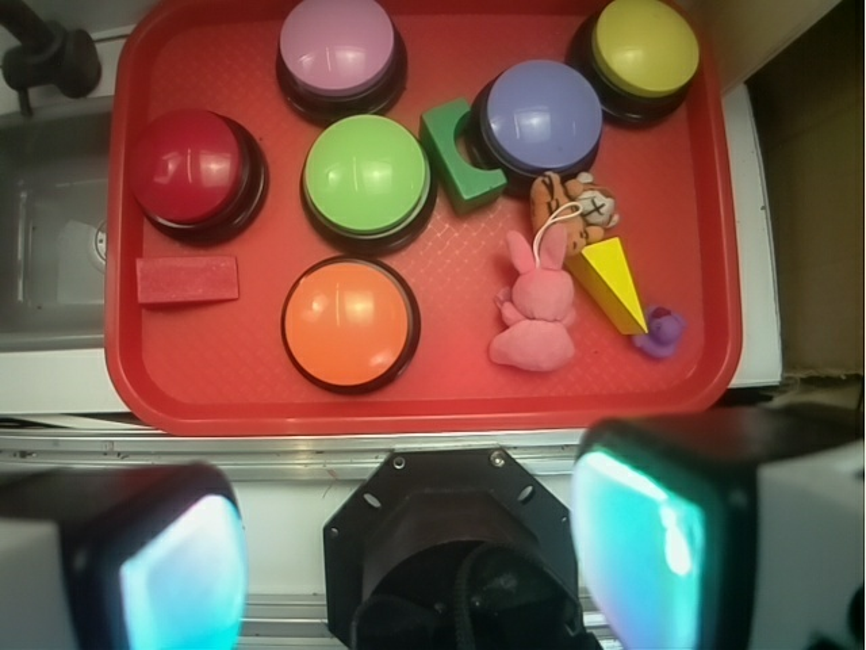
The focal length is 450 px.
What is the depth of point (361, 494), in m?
0.267
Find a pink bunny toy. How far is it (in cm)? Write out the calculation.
Location: (533, 308)
Opposite edges: (531, 247), (531, 370)
Apparent size = 370 - 247 = 123 px
True size: about 7.3 cm
Depth = focal length * true size / apparent size = 450 * 7.3 / 123 = 26.7 cm
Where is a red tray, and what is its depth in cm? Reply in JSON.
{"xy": [448, 385], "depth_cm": 29.1}
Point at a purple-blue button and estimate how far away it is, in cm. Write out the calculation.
Location: (541, 117)
Opposite edges: (479, 117), (602, 117)
Apparent size = 602 - 479 = 123 px
True size: about 7.5 cm
Depth = focal length * true size / apparent size = 450 * 7.5 / 123 = 27.4 cm
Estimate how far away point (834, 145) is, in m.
0.268
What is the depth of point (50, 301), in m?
0.290
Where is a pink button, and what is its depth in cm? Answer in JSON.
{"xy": [337, 48], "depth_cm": 26.6}
